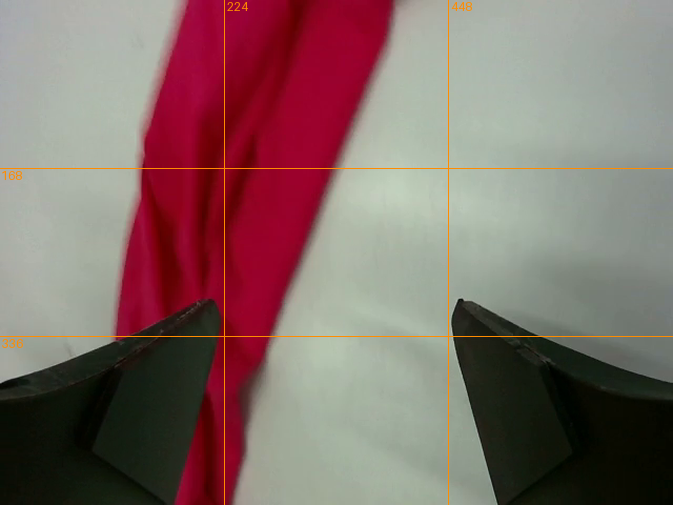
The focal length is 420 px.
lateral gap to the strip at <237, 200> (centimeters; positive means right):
-6.7
